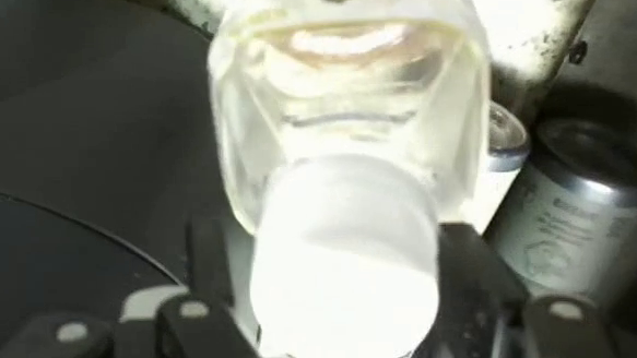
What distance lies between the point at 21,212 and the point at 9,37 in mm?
88

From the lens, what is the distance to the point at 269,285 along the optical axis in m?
0.15

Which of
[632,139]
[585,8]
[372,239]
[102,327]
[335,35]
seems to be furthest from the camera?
[585,8]

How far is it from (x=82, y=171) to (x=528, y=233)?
194 millimetres

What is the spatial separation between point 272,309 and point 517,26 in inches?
8.86

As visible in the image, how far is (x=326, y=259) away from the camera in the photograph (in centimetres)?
14.3

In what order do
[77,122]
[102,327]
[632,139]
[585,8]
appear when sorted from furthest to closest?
[585,8] → [632,139] → [77,122] → [102,327]

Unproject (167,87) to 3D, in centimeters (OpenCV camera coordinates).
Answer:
(-5.1, -3.1, 26.7)

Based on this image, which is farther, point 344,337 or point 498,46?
point 498,46

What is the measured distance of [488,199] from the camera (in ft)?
1.06

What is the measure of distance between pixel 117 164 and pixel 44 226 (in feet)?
0.12

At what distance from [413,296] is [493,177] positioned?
0.583 ft

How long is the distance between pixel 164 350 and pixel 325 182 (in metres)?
0.05

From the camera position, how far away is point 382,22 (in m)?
0.16

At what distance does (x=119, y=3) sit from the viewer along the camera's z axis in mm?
301

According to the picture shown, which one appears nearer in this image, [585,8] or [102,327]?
[102,327]

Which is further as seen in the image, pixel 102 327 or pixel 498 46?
pixel 498 46

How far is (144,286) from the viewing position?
0.639 feet

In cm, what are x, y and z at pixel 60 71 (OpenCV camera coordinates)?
(-8.3, -3.5, 24.8)

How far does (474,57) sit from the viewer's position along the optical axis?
16.6cm

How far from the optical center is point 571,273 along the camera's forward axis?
1.109ft

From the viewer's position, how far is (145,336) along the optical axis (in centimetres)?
12.2

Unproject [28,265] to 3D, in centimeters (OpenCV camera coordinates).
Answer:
(-6.8, 2.0, 18.0)
